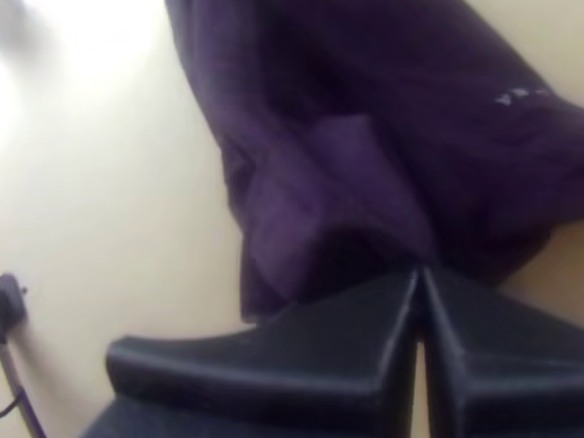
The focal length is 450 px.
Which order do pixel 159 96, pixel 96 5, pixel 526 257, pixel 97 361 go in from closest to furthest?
pixel 526 257 < pixel 97 361 < pixel 159 96 < pixel 96 5

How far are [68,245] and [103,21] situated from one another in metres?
0.24

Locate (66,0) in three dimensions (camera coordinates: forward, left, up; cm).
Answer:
(45.6, 29.6, 24.2)

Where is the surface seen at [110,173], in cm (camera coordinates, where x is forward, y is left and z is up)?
(36.3, 15.7, 3.3)

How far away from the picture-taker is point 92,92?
39.6 centimetres

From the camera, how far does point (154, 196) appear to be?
0.35 metres

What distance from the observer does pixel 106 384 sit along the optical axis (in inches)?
12.25

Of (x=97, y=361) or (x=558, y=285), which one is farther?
(x=97, y=361)

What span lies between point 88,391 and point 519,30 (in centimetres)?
47.6

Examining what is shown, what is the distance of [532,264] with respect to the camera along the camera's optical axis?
0.27 m

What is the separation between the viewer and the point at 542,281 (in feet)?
0.88

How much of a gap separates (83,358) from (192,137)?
20.0cm

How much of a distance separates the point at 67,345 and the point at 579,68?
49.4 centimetres

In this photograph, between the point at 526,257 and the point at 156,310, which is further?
the point at 156,310

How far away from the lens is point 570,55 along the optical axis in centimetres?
32.3

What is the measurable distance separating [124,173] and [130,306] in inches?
4.23

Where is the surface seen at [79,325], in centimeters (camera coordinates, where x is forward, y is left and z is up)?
(32.8, 17.6, -8.8)

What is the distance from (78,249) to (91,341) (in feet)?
0.24

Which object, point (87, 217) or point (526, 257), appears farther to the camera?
point (87, 217)

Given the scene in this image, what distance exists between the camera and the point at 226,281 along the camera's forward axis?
0.32 meters

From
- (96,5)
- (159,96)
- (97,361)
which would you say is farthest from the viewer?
(96,5)

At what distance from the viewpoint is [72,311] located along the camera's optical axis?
333 mm

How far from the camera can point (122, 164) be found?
363mm
